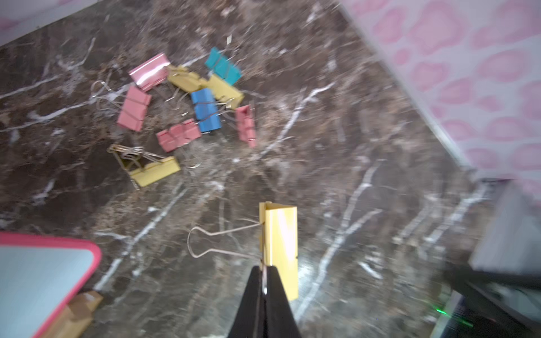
**please estimate depth for the spot at pixel (253, 191)
A. 277 mm
B. 139 mm
C. 554 mm**
A. 277 mm

**Along the viewing direction, how far away is the spot at pixel (206, 43)?
A. 203 mm
B. 296 mm**
B. 296 mm

**Give me the range from the camera to the table at (351, 146).
A. 331 mm
B. 706 mm
C. 155 mm
D. 1506 mm**
A. 331 mm

